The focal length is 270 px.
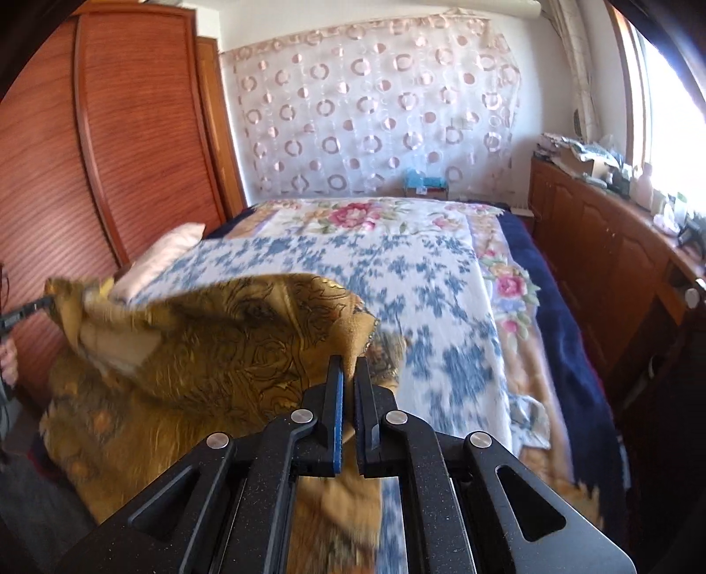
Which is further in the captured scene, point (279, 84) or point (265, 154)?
point (265, 154)

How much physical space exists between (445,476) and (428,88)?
7.004 feet

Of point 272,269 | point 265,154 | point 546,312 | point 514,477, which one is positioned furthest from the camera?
point 265,154

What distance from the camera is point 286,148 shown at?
1.988m

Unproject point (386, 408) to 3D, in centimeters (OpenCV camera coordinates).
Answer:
(1.4, 3.8, 8.3)

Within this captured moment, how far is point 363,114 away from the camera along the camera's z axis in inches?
67.31

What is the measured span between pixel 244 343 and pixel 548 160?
2.082 metres

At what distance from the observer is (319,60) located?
4.863ft

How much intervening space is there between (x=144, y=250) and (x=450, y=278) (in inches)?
45.13

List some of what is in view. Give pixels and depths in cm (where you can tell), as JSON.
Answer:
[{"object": "cluttered wooden cabinet", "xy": [609, 247]}, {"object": "floral bedspread", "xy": [375, 265], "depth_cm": 38.7}]

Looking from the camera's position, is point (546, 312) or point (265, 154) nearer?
point (546, 312)

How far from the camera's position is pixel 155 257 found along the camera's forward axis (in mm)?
460

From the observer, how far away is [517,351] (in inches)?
20.75

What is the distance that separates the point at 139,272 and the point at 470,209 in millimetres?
1381

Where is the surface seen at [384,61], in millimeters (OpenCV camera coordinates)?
(281, -1657, 1408)

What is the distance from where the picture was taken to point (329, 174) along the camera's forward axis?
205.7 cm

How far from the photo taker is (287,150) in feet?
6.564

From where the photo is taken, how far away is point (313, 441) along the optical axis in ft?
0.231
